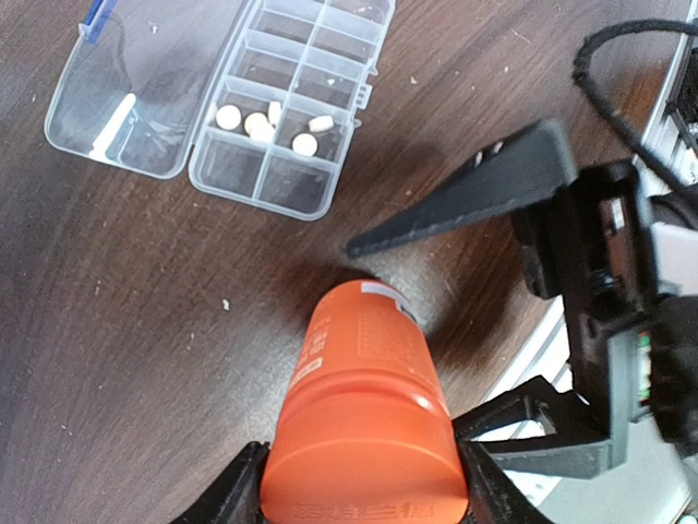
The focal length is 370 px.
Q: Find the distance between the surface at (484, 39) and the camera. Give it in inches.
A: 7.1 inches
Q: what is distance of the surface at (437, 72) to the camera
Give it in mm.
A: 178 millimetres
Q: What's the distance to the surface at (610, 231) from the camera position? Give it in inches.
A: 4.2 inches
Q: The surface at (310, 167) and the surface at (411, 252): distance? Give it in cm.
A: 6.7 centimetres
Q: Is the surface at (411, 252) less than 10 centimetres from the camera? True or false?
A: false
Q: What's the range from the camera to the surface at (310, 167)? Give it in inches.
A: 6.5 inches
